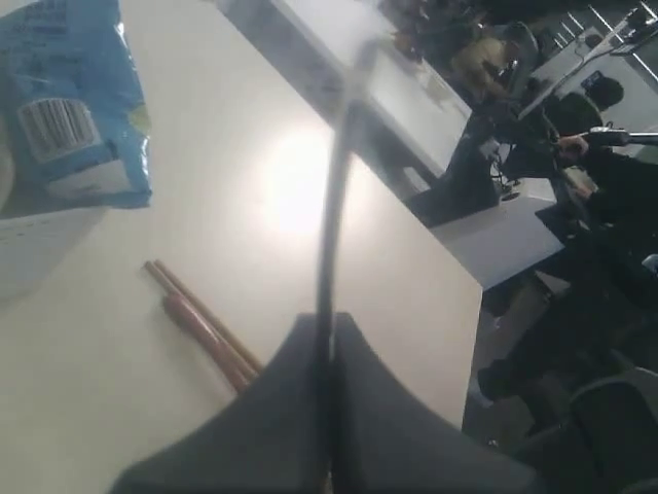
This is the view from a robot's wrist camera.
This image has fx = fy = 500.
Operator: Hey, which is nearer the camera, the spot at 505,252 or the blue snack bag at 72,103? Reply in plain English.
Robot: The blue snack bag at 72,103, by the look of it.
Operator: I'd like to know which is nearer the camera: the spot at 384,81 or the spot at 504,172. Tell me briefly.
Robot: Going with the spot at 384,81.
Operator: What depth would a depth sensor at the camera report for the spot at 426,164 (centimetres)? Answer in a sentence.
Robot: Its depth is about 125.5 cm.
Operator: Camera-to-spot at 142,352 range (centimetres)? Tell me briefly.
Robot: About 33.5 cm.
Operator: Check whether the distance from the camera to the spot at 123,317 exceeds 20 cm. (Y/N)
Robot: Y.
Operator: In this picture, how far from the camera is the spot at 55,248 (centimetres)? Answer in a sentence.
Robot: It's 28.0 cm away.
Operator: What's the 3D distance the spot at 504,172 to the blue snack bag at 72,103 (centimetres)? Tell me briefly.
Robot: Around 206.8 cm, point to point.
